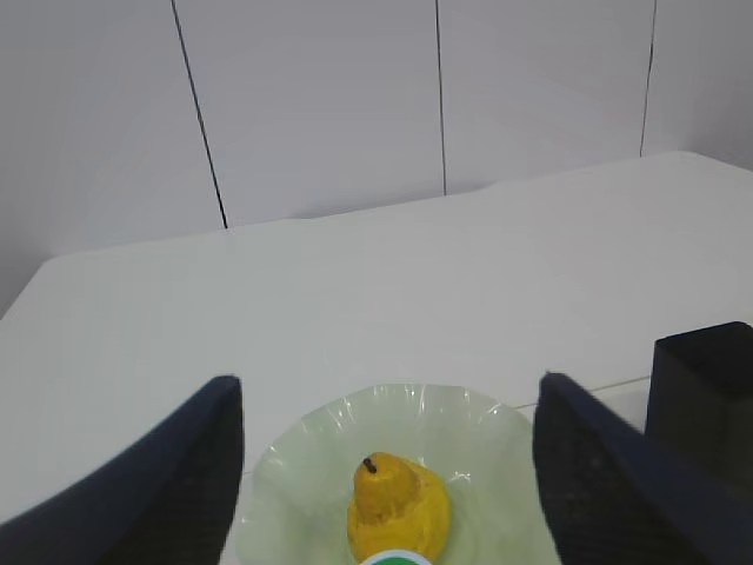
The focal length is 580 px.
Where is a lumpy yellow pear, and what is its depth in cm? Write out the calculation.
Pixel: (398, 511)
Endpoints: (348, 507), (450, 507)
Apparent size = 450 - 348 = 102 px
Real size: about 6.5 cm
Distance = focal length * real size / apparent size = 580 * 6.5 / 102 = 37.0 cm
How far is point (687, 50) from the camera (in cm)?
101.5
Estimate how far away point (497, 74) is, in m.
0.965
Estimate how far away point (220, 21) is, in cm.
84.8
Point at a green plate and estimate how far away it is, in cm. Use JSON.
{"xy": [459, 432], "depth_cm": 44.9}
